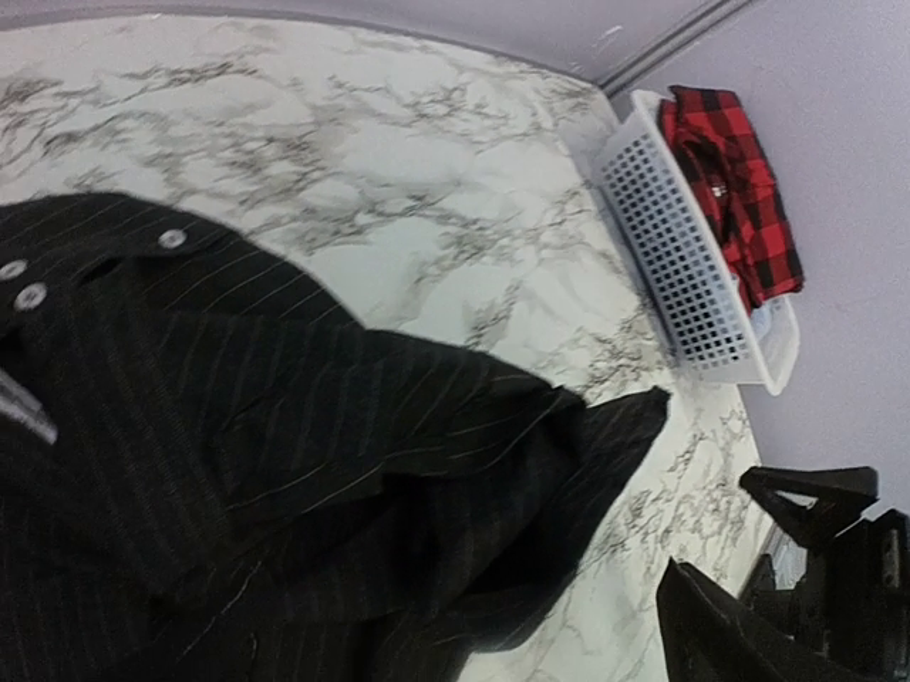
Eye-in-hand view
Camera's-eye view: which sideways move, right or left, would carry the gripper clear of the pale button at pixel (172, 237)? Right
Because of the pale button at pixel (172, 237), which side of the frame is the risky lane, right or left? Left
